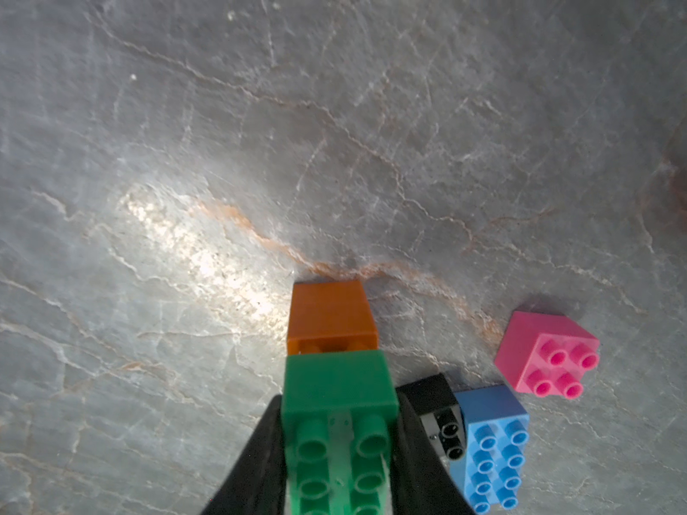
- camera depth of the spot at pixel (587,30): 11 cm
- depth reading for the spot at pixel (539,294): 15 cm
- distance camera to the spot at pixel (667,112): 12 cm
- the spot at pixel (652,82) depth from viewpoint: 12 cm
